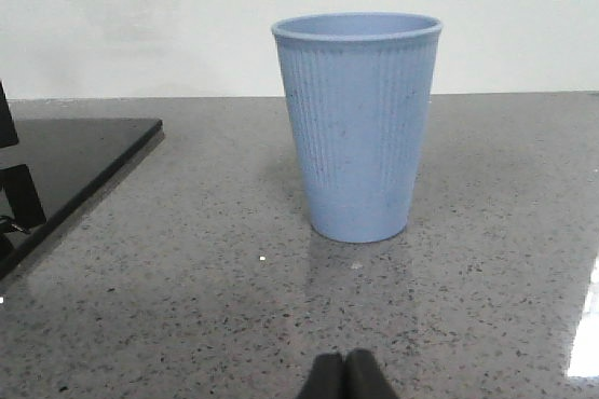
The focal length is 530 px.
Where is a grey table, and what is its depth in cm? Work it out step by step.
Pixel: (486, 271)
Opposite edges: (8, 305), (582, 305)
Size in pixels = 582 - 8 = 574 px
Actual size ≈ 25.9 cm
Depth = focal length · actual size / size in pixels = 530 · 25.9 / 574 = 23.9 cm
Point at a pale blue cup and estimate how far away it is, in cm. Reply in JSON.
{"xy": [356, 120], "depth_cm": 24.2}
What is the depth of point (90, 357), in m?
0.212
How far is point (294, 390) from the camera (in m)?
0.195
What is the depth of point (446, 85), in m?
0.541
